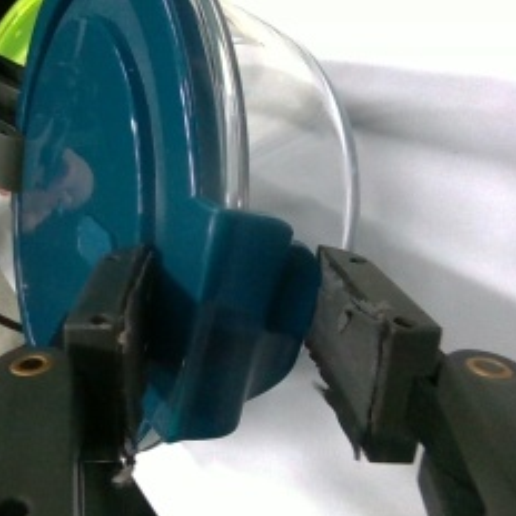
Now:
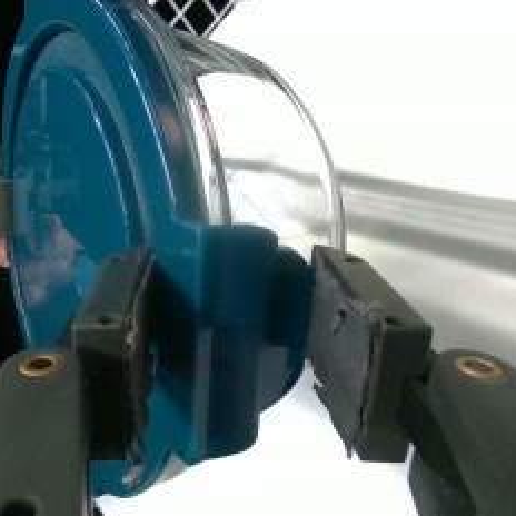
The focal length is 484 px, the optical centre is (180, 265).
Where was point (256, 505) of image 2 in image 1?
hidden
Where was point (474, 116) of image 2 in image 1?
out of view
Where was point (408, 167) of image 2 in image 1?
out of view
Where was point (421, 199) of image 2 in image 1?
out of view
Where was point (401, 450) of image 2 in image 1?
on the gripper
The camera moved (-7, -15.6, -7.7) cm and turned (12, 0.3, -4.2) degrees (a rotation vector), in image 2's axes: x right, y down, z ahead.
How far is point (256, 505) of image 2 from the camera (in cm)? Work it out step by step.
In image 1: hidden, so can't triangulate
Depth by eye ≈ 34.5 cm
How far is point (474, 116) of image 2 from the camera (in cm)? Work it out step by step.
In image 1: out of view, so can't triangulate
Depth by eye ≈ 41.5 cm
